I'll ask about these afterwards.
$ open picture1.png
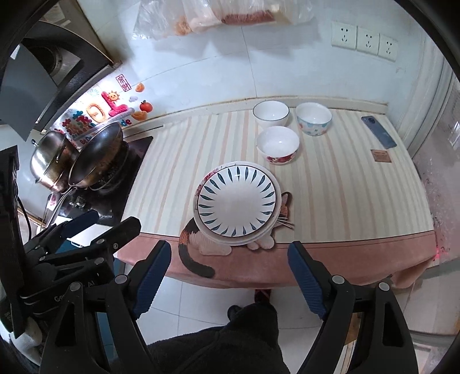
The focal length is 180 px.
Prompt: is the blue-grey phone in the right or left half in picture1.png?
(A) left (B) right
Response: B

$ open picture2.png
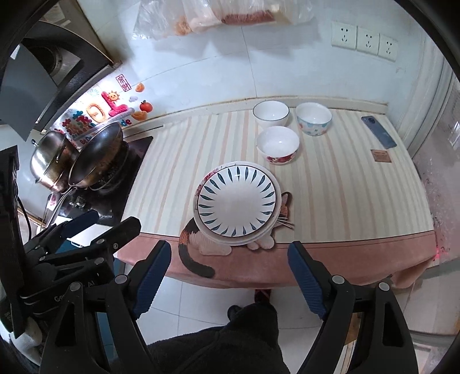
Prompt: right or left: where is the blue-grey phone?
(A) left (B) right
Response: B

